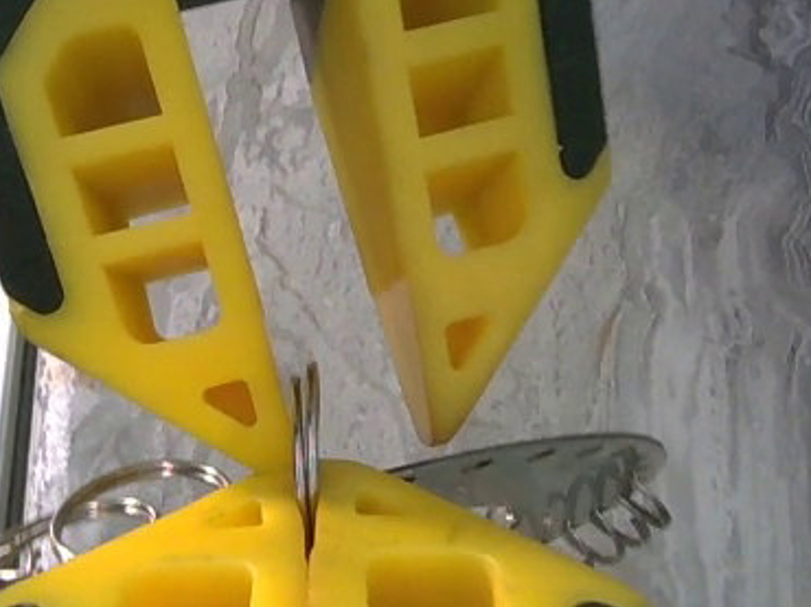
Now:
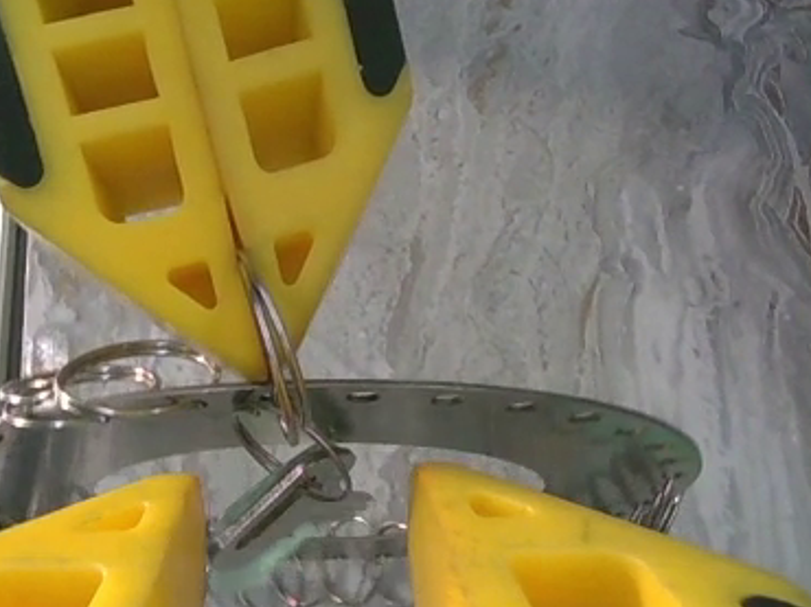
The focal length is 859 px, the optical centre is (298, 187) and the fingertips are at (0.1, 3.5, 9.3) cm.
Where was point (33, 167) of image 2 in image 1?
[51, 292]
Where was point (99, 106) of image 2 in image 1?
[126, 222]
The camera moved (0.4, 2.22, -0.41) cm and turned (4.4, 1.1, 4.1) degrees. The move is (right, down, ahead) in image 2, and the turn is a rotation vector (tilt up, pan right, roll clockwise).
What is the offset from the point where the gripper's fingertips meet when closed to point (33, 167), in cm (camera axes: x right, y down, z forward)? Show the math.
Same point in image 1: (51, 292)
Lens distortion: small
Corrected for the turn = (51, 292) rotated by (-4.4, -1.1, -4.1) degrees = (40, 379)
Parallax in y = 379 - 167 = 212 px
Pixels from centre = 379 - 187 = 192 px
Depth = (focal length * move down - pixels from centre * move ahead) / parallax = (859 * 2.22 - 192 * (-0.41)) / 212 = (1906.98 - (-78.72)) / 212 = 1985.7 / 212 = 9.4 cm
Right of the camera = (x - centre x) * depth / focal length = (33 - 298) * 9.4 / 859 = -2.9 cm
Down from the camera = (y - centre y) * depth / focal length = (167 - 187) * 9.4 / 859 = -0.2 cm
Offset = (right, down, depth) - fingertips = (-2.9, -0.2, 9.4) - (0.1, 3.5, 9.3) = (-3.0, -3.7, 0.1) cm
Between the fingers? no
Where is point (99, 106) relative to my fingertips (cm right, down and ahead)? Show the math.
Same point in image 1: (126, 222)
Lens distortion: small
Corrected for the turn = (126, 222) rotated by (-4.4, -1.1, -4.1) degrees = (113, 302)
Parallax in y = 302 - 106 = 196 px
Pixels from centre = 302 - 187 = 115 px
Depth = (focal length * move down - pixels from centre * move ahead) / parallax = (859 * 2.22 - 115 * (-0.41)) / 196 = (1906.98 - (-47.15)) / 196 = 1954.13 / 196 = 10.0 cm
Right of the camera = (x - centre x) * depth / focal length = (99 - 298) * 10.0 / 859 = -2.3 cm
Down from the camera = (y - centre y) * depth / focal length = (106 - 187) * 10.0 / 859 = -0.9 cm
Offset = (right, down, depth) - fingertips = (-2.3, -0.9, 10.0) - (0.1, 3.5, 9.3) = (-2.4, -4.4, 0.7) cm
Between the fingers? no
